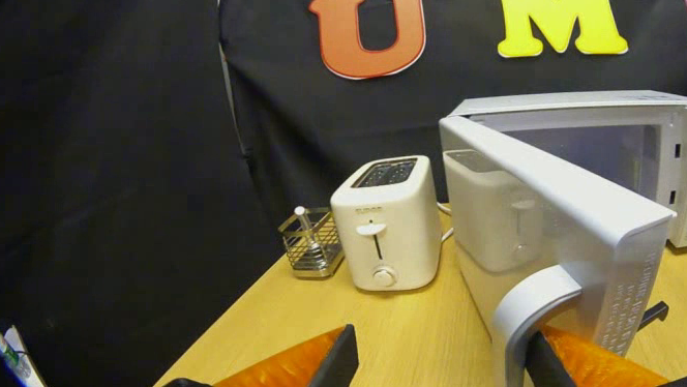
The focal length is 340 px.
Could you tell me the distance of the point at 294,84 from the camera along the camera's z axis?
0.83 m

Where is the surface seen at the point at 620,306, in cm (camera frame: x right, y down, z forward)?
(10.0, 5.2, 8.5)

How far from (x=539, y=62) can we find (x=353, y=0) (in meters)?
0.51

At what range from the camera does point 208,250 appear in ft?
2.71

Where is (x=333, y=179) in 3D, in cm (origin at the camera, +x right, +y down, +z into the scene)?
(-2.8, -4.2, 88.8)

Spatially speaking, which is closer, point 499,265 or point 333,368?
point 333,368

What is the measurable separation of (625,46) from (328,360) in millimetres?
968

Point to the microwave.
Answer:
(680, 145)

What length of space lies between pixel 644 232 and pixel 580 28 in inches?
33.29

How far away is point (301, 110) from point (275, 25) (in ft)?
0.95

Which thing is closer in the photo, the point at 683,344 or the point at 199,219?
the point at 683,344

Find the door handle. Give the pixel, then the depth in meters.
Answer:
(509, 318), 0.114 meters

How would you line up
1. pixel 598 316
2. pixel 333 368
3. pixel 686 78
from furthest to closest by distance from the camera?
pixel 686 78 → pixel 333 368 → pixel 598 316

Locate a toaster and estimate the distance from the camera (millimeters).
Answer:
[388,222], 408 millimeters

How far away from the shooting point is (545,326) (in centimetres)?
10.9

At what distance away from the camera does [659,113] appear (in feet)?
0.89

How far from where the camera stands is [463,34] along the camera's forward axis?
0.69 metres

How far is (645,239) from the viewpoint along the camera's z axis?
0.07m

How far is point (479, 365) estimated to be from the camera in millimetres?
280

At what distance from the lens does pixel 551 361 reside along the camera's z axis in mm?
89
